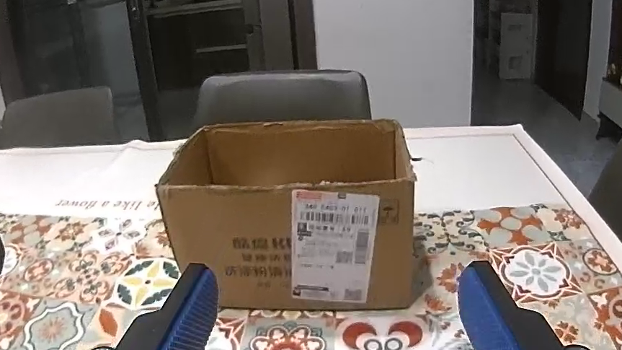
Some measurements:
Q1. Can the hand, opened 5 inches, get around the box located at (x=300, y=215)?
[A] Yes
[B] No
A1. [B] No

